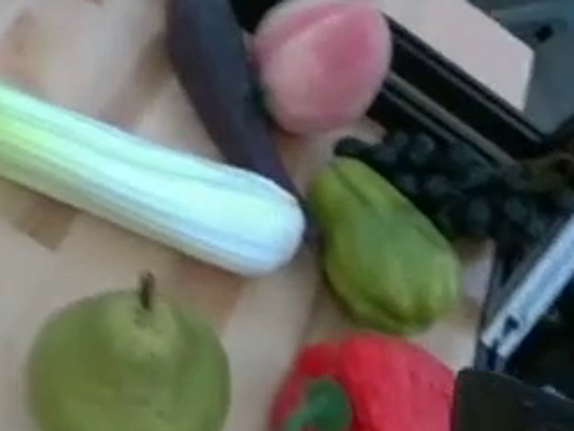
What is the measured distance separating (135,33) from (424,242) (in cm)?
20.0

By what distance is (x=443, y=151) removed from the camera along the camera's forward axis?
1.511 ft

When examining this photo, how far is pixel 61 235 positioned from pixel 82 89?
0.303 feet

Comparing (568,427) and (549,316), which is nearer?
(568,427)

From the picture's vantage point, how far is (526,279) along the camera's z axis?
0.46 meters

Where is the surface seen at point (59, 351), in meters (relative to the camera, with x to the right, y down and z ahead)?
(-0.083, 0.049, 0.261)

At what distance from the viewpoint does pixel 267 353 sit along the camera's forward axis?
1.234 feet

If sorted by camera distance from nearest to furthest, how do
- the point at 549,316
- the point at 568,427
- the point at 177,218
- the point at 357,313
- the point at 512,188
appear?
the point at 568,427
the point at 177,218
the point at 357,313
the point at 512,188
the point at 549,316

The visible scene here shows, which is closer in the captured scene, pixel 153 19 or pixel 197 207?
pixel 197 207

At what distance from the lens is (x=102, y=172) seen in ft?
1.07

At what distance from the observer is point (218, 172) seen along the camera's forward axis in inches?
14.27

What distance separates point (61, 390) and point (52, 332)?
0.02 m

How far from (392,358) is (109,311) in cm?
13.9

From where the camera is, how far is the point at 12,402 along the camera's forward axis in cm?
29.2

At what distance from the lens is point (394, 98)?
20.02 inches

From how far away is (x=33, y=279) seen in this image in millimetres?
325

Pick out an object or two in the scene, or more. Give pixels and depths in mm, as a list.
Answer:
- aubergine [214, 72]: 416 mm
- green pear [130, 383]: 246 mm
- green pepper [385, 249]: 385 mm
- red pepper [373, 420]: 312 mm

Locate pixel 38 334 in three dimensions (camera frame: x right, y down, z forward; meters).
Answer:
(-0.098, 0.047, 0.283)
